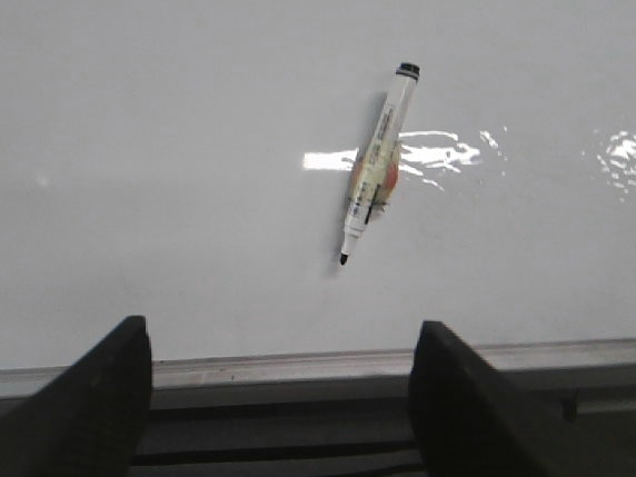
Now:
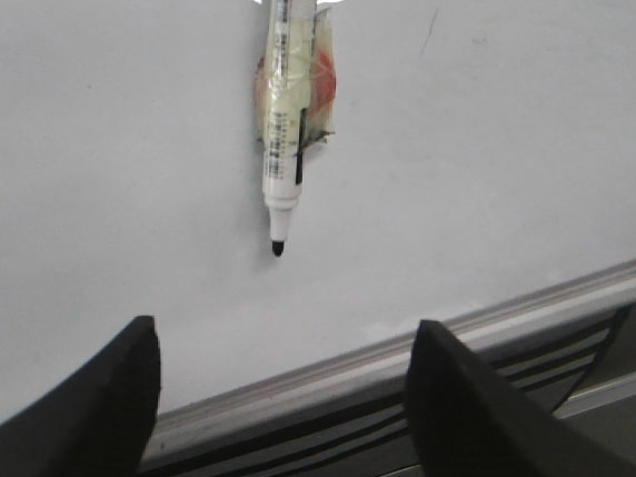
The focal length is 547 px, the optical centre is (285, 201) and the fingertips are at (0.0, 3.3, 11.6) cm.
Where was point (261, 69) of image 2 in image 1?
[361, 162]
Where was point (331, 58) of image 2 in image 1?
[397, 167]
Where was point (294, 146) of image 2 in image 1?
[369, 202]
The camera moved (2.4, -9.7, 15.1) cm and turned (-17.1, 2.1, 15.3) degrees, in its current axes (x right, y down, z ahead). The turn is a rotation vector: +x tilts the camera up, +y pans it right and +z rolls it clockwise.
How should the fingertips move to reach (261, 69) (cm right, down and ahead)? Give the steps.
Same point in image 1: (361, 162)
Lens distortion: small
With the camera's turn undone = (361, 162) rotated by (17.1, -2.1, -15.3) degrees = (309, -26)
Disparity in y = -26 − 69 = -95 px
Pixels from centre = -26 − 201 = -227 px
Depth = (focal length × move down − pixels from centre × move ahead) / disparity = (547 × (-9.7) − (-227) × 15.1) / (-95) = (-5305.9 − (-3427.7)) / (-95) = -1878.2 / (-95) = 19.8 cm
Right of the camera = (x − centre x) × depth / focal length = (261 − 285) × 19.8 / 547 = -0.9 cm
Down from the camera = (y − centre y) × depth / focal length = (69 − 201) × 19.8 / 547 = -4.8 cm
Offset = (right, down, depth) − fingertips = (-0.9, -4.8, 19.8) − (0.0, 3.3, 11.6) = (-0.9, -8.1, 8.2) cm
Is that point where the fingertips would close? no
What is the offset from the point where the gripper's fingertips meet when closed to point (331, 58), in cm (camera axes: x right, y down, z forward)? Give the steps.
Same point in image 1: (397, 167)
Lens distortion: small
With the camera's turn undone = (397, 167) rotated by (17.1, -2.1, -15.3) degrees = (347, -31)
Disparity in y = -31 − 58 = -89 px
Pixels from centre = -31 − 201 = -232 px
Depth = (focal length × move down − pixels from centre × move ahead) / disparity = (547 × (-9.7) − (-232) × 15.1) / (-89) = (-5305.9 − (-3503.2)) / (-89) = -1802.7 / (-89) = 20.3 cm
Right of the camera = (x − centre x) × depth / focal length = (331 − 285) × 20.3 / 547 = 1.7 cm
Down from the camera = (y − centre y) × depth / focal length = (58 − 201) × 20.3 / 547 = -5.3 cm
Offset = (right, down, depth) − fingertips = (1.7, -5.3, 20.3) − (0.0, 3.3, 11.6) = (1.7, -8.6, 8.7) cm
Is that point where the fingertips would close? no
